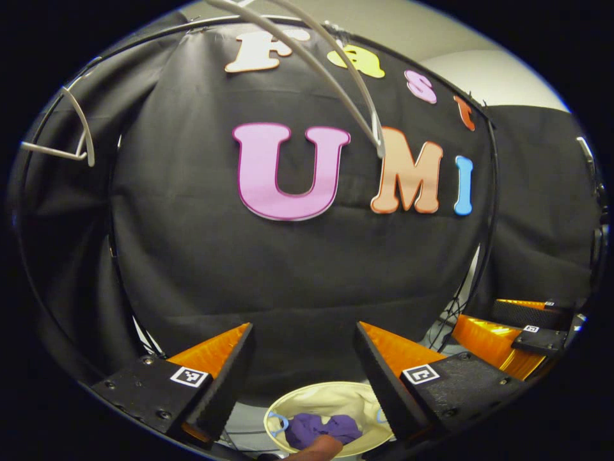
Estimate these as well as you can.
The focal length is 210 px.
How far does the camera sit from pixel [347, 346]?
Roughly 649 mm.

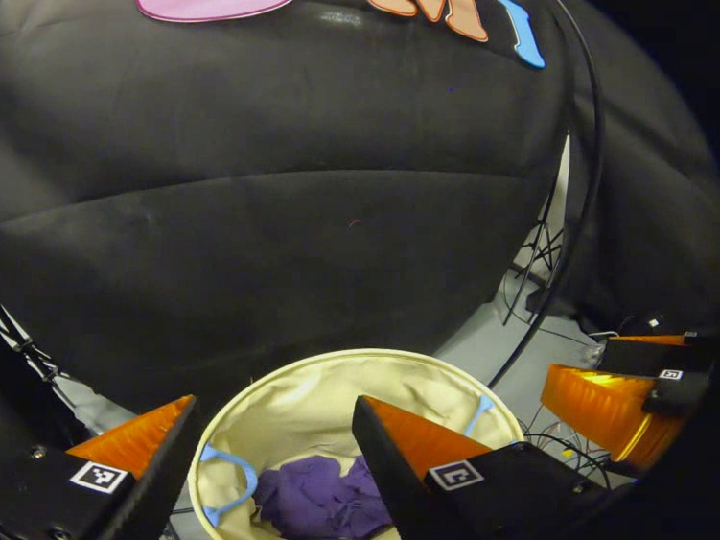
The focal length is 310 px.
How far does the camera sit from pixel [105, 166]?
Roughly 269 mm.

